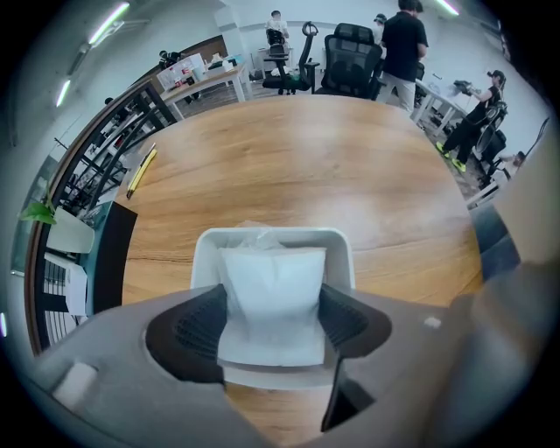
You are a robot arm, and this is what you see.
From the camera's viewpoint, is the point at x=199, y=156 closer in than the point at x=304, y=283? no
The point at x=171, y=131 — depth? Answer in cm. 31.7 cm
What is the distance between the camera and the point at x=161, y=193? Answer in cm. 21.6 cm
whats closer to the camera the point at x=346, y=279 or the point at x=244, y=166 the point at x=346, y=279
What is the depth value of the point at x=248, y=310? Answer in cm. 7.6 cm
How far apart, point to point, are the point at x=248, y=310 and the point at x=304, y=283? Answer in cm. 4.0 cm
